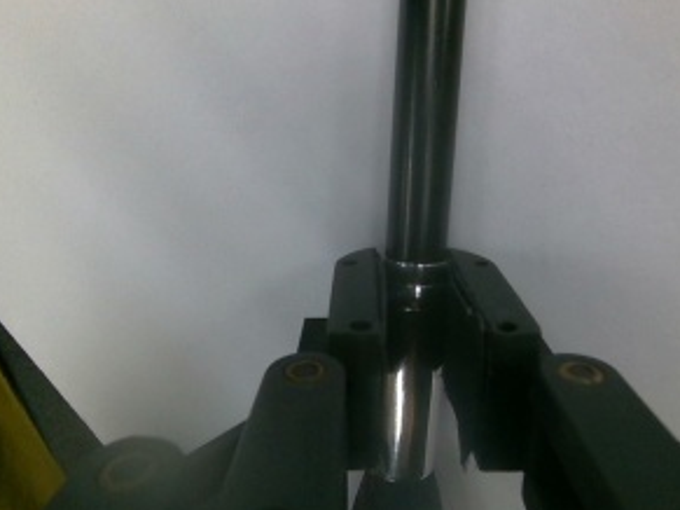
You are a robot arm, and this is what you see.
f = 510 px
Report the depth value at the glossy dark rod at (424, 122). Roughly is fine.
8cm
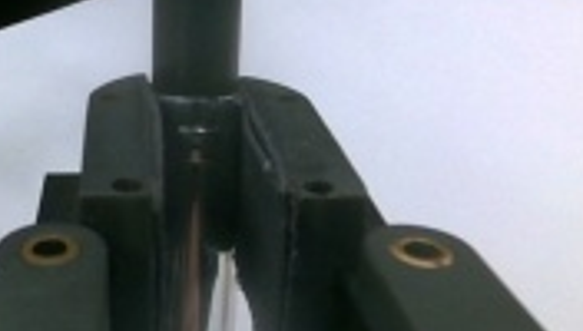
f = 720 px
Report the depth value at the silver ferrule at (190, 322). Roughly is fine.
9cm
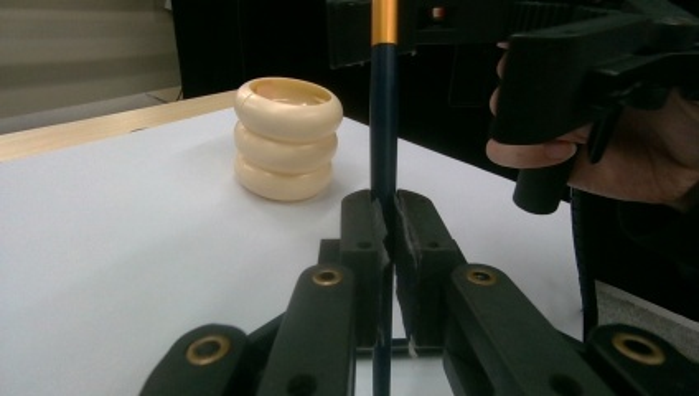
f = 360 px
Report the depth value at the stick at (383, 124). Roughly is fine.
9cm
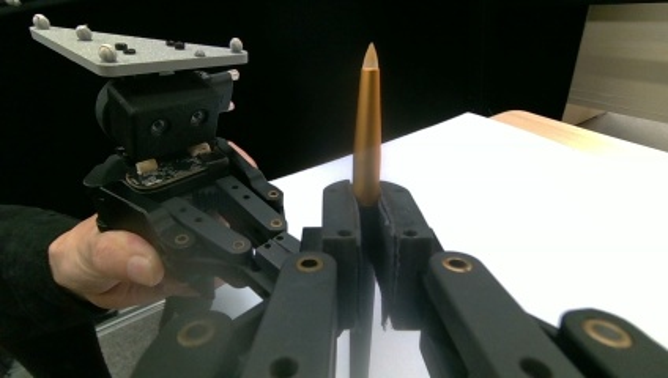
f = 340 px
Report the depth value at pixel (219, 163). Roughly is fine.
19cm
